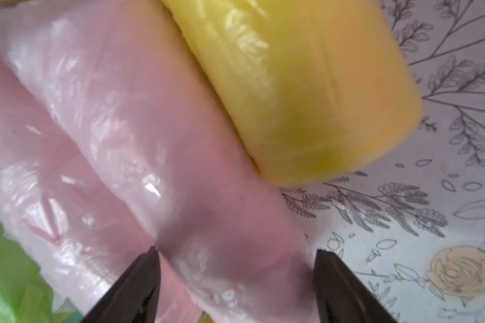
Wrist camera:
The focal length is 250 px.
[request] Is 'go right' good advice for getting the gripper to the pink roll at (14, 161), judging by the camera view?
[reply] No
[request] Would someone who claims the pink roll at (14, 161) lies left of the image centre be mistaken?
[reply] No
